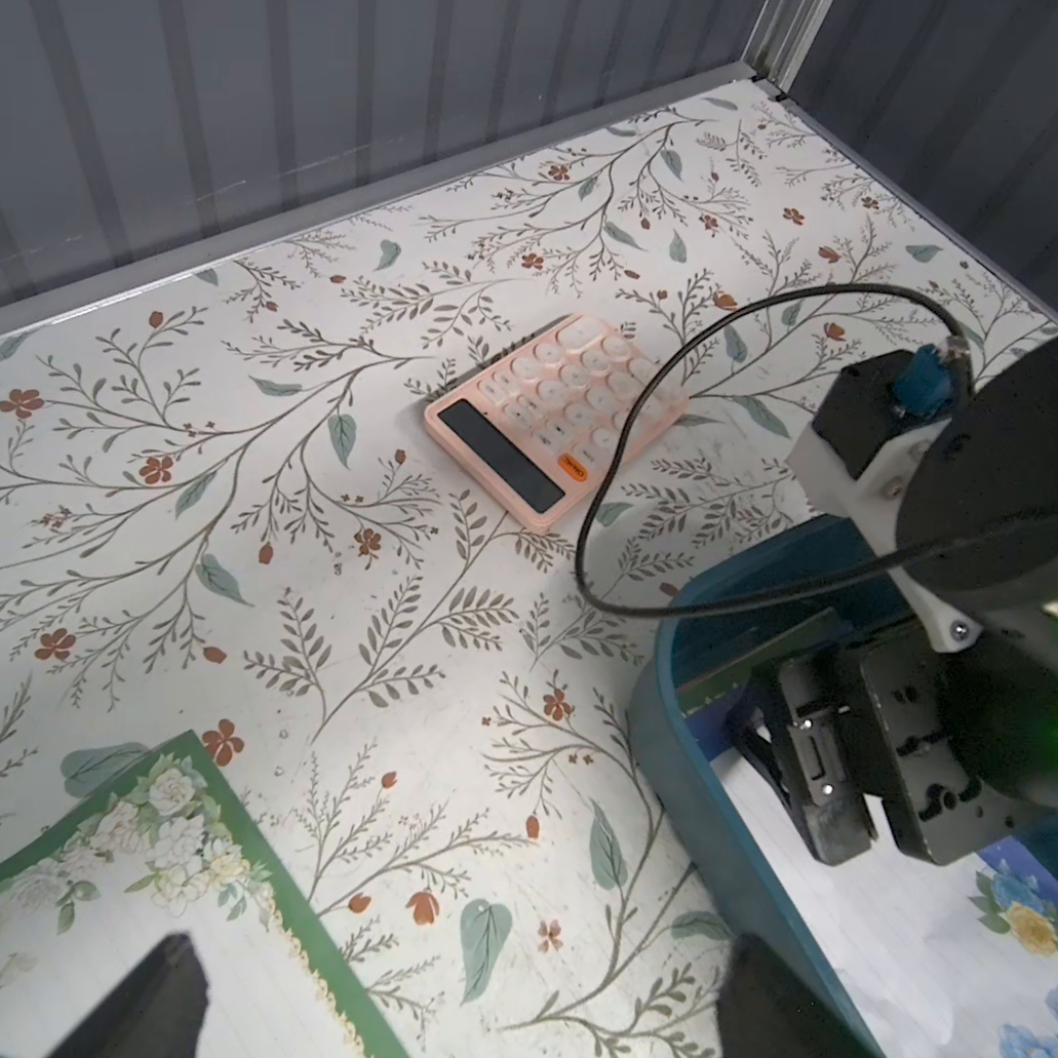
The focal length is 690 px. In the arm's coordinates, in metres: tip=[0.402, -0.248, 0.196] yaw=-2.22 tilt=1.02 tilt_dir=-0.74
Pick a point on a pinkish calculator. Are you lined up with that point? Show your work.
Pinkish calculator: at (531, 421)
Where the gripper would land if it went straight down: (386, 999)
Error right in the image ≈ 0.061 m
Error up in the image ≈ 0.244 m
Image right, in the arm's axes = (cos(yaw), sin(yaw)) = (cos(-2.22), sin(-2.22)) = (-0.605, -0.797)
Image up, in the arm's axes = (-sin(yaw), cos(yaw)) = (0.797, -0.605)
Move = error right × image right + error up × image up = 0.061 × (-0.605, -0.797) + 0.244 × (0.797, -0.605) = (0.158, -0.196) m
Goal = tip + move = (0.402, -0.248) + (0.158, -0.196) = (0.560, -0.444) m
Length of the move = √(0.158² + (-0.196)²) = 0.252 m
Lined up (within 0.02 m)? 0.252 ≥ 0.02, so no
